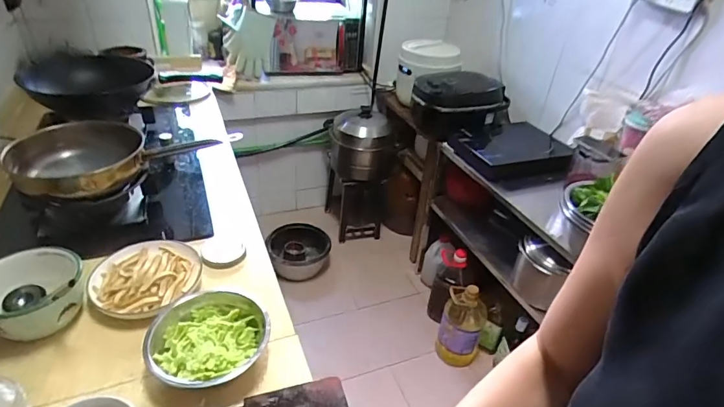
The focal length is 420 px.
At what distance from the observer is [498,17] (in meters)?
1.634

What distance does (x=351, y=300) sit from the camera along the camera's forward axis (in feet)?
5.711

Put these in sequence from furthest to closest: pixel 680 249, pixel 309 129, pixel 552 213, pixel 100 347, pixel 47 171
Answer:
pixel 309 129, pixel 552 213, pixel 47 171, pixel 100 347, pixel 680 249

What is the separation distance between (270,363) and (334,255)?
1368 millimetres

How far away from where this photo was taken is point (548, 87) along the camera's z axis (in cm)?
164.0

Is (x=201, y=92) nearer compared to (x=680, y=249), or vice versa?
(x=680, y=249)

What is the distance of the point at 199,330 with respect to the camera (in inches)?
24.61

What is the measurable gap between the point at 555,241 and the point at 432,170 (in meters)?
0.607

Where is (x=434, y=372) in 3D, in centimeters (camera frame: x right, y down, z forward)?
(26.8, 61.9, 155.2)

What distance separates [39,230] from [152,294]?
340 mm

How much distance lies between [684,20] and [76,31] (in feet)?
5.982

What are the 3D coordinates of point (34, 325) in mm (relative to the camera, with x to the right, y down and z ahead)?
(-485, 181, 626)

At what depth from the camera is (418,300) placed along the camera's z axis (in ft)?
5.941

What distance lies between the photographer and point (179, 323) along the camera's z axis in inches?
25.75

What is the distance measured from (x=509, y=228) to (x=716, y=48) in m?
0.684

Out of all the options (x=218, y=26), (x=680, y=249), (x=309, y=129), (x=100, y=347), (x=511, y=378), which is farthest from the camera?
(x=309, y=129)

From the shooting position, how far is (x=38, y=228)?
0.837 m

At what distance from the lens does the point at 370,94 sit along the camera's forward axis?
1953 millimetres

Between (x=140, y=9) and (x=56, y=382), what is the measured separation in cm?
129.4

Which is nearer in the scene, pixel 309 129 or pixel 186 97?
pixel 186 97

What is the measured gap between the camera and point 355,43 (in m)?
1.859

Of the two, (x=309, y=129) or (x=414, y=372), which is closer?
(x=414, y=372)

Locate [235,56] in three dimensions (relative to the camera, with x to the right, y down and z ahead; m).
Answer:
(-0.513, -0.597, 1.713)
